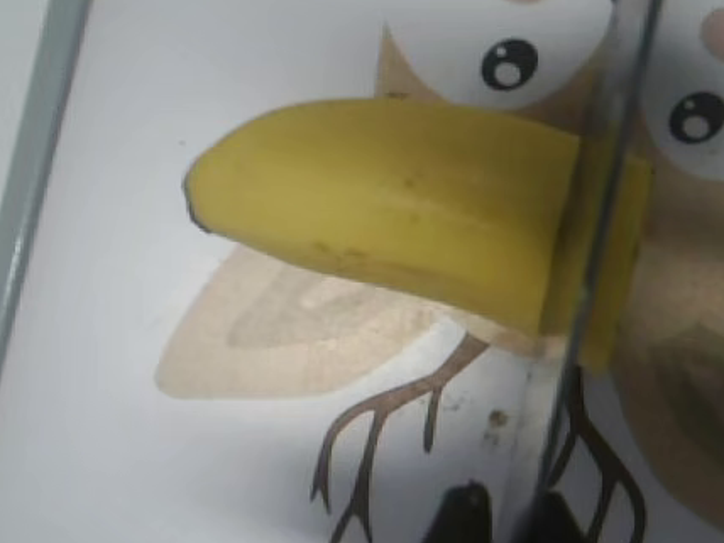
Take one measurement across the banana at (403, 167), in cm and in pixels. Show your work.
True span ≈ 3.1 cm
Opposite edges: (368, 281), (423, 103)
Span in pixels = √((423 - 368)² + (281 - 103)²) = 186 px
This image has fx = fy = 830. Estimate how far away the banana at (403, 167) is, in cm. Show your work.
Distance = focal length · true span / span in pixels = 830 · 3.1 / 186 = 13.8 cm
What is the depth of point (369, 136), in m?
0.136
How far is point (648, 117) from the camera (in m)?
0.162
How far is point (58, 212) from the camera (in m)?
0.165
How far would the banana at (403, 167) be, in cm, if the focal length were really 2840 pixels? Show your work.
Distance = focal length · true span / span in pixels = 2840 · 3.1 / 186 = 47.3 cm
